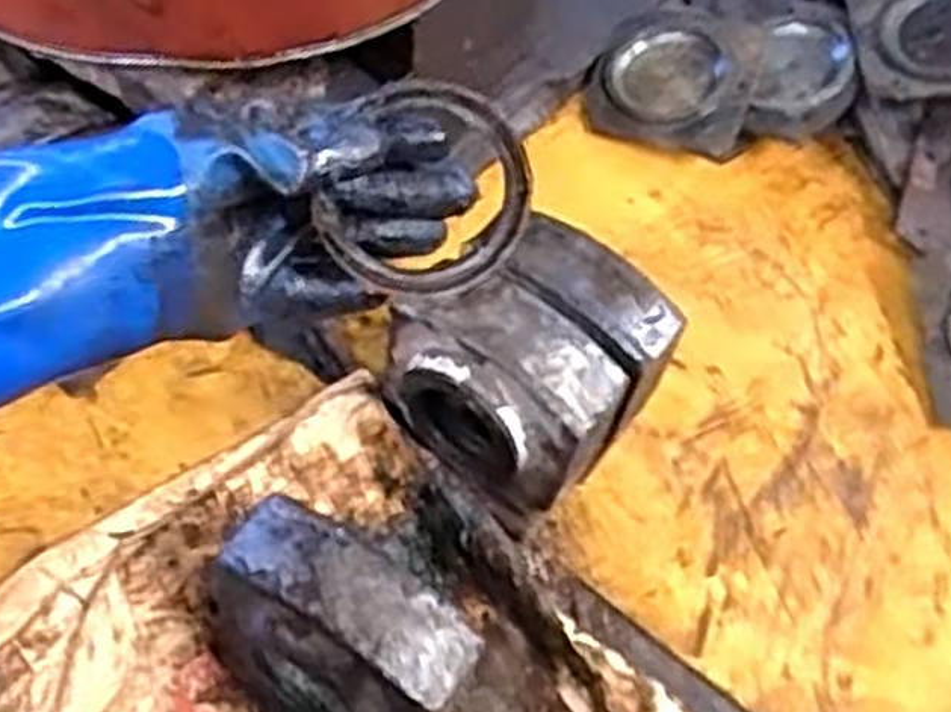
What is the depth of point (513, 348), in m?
0.740
